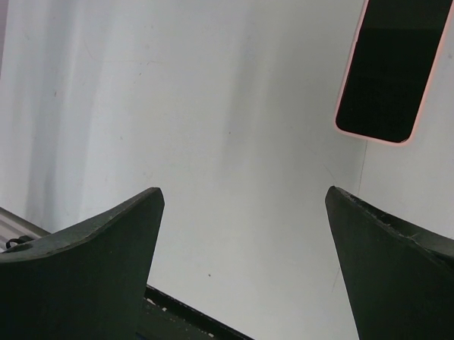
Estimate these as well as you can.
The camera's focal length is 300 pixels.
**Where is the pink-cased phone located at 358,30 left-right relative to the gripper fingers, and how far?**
Close to 12 cm to the right.

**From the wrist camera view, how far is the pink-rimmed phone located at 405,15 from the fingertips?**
The pink-rimmed phone located at 405,15 is 25 cm away.

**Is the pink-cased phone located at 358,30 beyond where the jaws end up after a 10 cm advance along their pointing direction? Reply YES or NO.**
YES

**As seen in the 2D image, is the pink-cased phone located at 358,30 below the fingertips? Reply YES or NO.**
NO.

